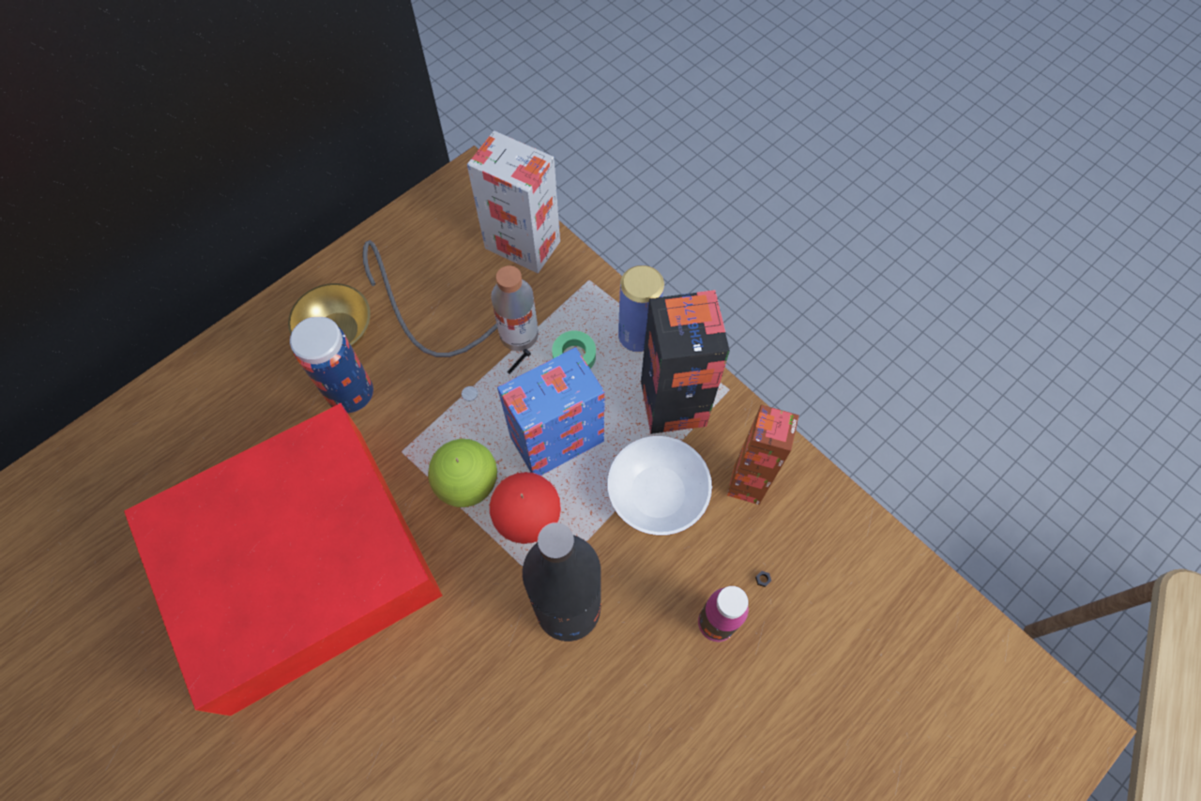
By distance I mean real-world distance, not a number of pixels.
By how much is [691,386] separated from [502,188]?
13.51 inches

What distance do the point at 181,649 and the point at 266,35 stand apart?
71.9 cm

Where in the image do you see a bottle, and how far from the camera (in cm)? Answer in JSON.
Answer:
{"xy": [514, 309], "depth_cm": 100.1}

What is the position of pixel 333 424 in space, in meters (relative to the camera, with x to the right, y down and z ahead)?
(-0.312, 0.028, 0.952)

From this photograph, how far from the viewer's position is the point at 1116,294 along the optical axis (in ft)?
6.494

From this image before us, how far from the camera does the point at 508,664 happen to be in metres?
0.925

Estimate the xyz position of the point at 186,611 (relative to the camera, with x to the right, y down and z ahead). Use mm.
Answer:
(-438, 223, 862)

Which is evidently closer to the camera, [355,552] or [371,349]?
[355,552]

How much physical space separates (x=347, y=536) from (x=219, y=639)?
0.163m

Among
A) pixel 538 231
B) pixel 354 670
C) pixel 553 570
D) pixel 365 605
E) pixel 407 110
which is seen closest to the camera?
pixel 553 570

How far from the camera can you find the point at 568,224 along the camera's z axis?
2.064m

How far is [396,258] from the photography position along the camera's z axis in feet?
3.793

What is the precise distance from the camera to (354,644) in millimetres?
929

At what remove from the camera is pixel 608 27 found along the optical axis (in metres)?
2.356

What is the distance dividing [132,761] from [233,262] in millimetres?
679

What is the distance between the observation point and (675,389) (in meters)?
0.929

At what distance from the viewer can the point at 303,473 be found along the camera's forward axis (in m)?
0.927

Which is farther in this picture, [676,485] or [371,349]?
[371,349]
